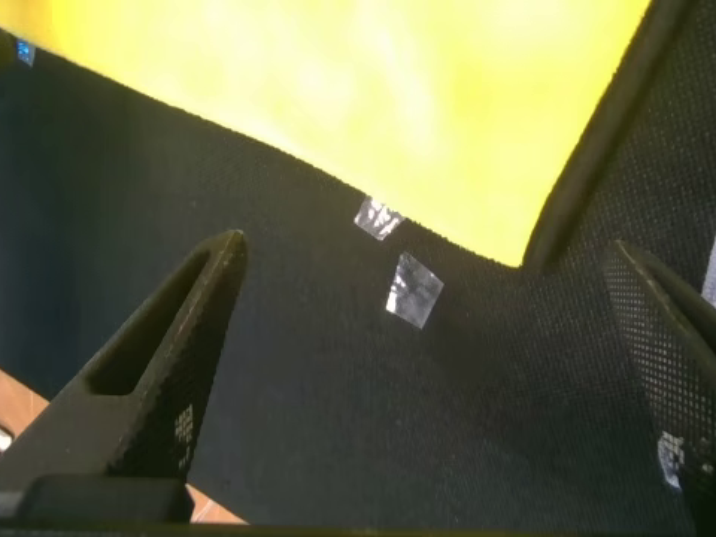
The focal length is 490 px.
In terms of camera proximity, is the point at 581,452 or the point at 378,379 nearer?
the point at 581,452

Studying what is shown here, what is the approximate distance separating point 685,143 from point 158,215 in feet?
0.731

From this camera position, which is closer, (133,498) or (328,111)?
(133,498)

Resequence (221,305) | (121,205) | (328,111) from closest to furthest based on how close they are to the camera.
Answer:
1. (221,305)
2. (328,111)
3. (121,205)

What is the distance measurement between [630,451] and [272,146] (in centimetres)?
18.6

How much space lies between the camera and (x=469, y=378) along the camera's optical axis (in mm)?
196

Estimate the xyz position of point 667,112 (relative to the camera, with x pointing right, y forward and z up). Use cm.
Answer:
(9.5, 14.4, 4.8)

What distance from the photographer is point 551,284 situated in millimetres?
172

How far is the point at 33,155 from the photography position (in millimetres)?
271

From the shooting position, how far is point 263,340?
0.237 m

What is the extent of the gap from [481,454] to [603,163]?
12.7 centimetres

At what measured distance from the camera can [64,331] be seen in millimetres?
301

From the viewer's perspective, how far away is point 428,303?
0.639 feet

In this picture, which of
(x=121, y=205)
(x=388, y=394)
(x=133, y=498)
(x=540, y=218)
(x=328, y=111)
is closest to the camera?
(x=133, y=498)

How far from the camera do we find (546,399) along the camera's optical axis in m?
0.185

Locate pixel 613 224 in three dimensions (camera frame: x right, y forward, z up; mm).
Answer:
(86, 159, 15)

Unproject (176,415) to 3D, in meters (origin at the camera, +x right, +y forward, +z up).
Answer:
(-0.032, 0.086, -0.026)

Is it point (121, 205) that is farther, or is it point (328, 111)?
point (121, 205)

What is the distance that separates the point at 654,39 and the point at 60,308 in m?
0.321

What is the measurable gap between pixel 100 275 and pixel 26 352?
105mm

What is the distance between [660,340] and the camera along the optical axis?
9.4 centimetres

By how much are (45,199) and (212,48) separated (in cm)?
14.8

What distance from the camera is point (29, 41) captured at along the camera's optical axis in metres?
0.239
